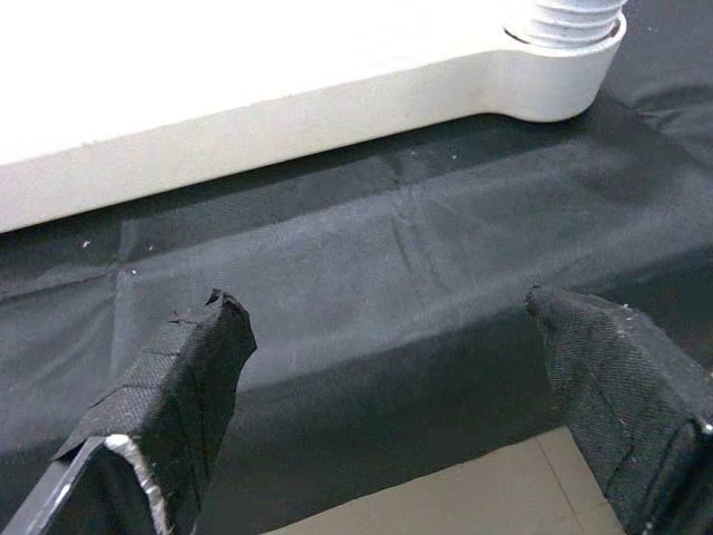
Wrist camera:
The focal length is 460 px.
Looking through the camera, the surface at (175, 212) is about 219 millimeters away.
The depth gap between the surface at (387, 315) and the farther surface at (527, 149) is 45 millimeters.
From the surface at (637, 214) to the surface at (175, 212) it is 209 millimeters.
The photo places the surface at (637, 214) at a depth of 193 millimeters.
